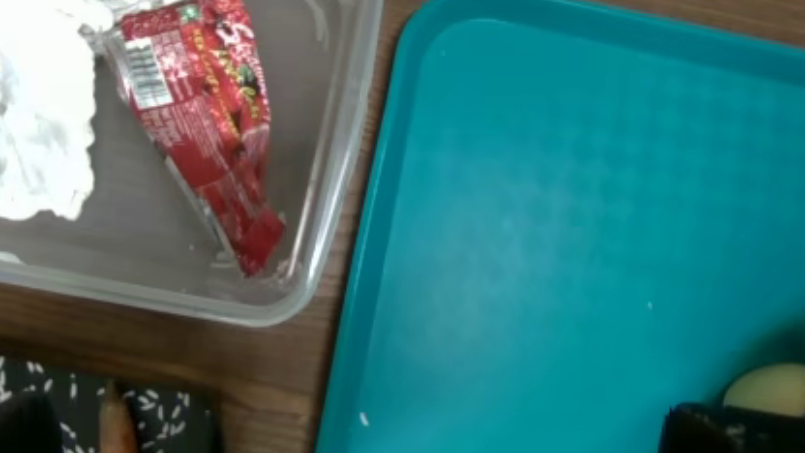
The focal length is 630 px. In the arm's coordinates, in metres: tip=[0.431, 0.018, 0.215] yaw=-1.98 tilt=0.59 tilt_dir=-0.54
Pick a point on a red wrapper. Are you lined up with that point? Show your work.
Red wrapper: pixel (186, 59)
Where the gripper would land: (322, 328)
Offset right in the picture ≈ -0.066 m
Offset up in the picture ≈ 0.126 m
Picture right, in the arm's axes = (cos(yaw), sin(yaw)) = (cos(-1.98), sin(-1.98)) = (-0.398, -0.917)
Picture up, in the arm's axes = (-sin(yaw), cos(yaw)) = (0.917, -0.398)
Move = offset right × picture right + offset up × picture up = -0.066 × (-0.398, -0.917) + 0.126 × (0.917, -0.398) = (0.142, 0.010) m
Target = tip + move = (0.431, 0.018) + (0.142, 0.010) = (0.573, 0.028) m
Length of the move = √(0.142² + 0.010²) = 0.142 m
Lined up (within 0.02 m)? 0.142 ≥ 0.02, so no
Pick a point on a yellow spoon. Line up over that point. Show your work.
Yellow spoon: pixel (778, 388)
Where the gripper would land: (322, 328)
Offset right in the picture ≈ 0.231 m
Offset up in the picture ≈ -0.030 m
Picture right, in the arm's axes = (cos(yaw), sin(yaw)) = (cos(-1.98), sin(-1.98)) = (-0.398, -0.917)
Picture up, in the arm's axes = (-sin(yaw), cos(yaw)) = (0.917, -0.398)
Move = offset right × picture right + offset up × picture up = 0.231 × (-0.398, -0.917) + (-0.030) × (0.917, -0.398) = (-0.119, -0.200) m
Target = tip + move = (0.431, 0.018) + (-0.119, -0.200) = (0.312, -0.182) m
Length of the move = √((-0.119)² + (-0.200)²) = 0.233 m
Lined up to begin with (within 0.02 m)? 0.233 ≥ 0.02, so no
